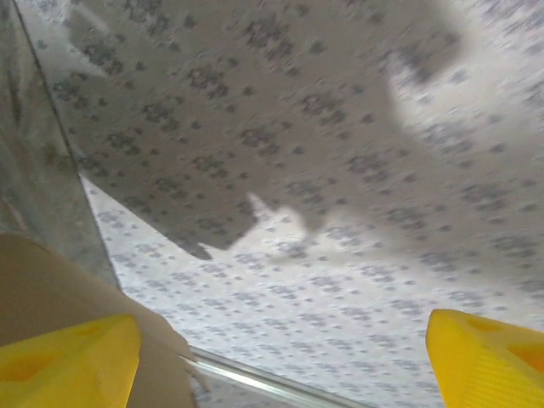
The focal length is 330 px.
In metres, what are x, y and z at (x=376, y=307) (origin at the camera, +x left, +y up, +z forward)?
(-0.163, -0.168, 0.543)

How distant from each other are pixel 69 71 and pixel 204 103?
0.589ft

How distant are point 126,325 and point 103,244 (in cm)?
62.7

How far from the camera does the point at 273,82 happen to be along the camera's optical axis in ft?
1.131

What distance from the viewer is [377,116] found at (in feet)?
1.108

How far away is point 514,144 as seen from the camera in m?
0.319

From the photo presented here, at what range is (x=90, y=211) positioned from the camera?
1.893 ft

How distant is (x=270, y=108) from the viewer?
0.365 metres

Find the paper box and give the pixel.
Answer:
(51, 280)

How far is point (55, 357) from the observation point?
0.070 meters

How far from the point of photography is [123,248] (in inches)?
25.10

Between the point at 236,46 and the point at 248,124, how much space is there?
0.085 m

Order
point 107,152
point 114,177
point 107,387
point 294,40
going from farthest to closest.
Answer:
point 114,177, point 107,152, point 294,40, point 107,387

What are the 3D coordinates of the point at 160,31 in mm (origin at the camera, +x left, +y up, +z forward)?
(120, 180, 342)

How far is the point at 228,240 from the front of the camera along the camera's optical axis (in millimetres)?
535

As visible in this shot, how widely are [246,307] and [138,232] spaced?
250 millimetres

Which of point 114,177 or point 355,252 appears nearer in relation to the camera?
point 355,252
